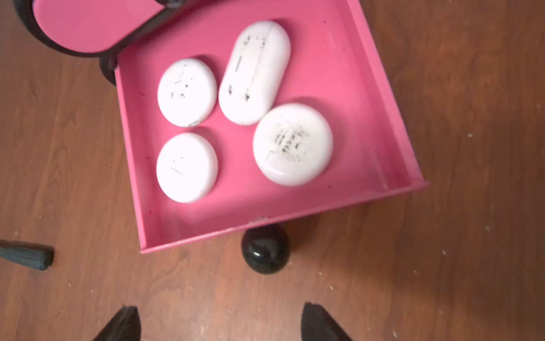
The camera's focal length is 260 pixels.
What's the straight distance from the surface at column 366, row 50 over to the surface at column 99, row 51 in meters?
Around 0.164 meters, point to point.
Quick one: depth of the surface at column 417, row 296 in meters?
Roughly 0.164 meters.
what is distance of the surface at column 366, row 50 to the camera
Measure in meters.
I'd say 0.153 meters.
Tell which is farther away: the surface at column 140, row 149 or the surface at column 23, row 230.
It would be the surface at column 23, row 230.
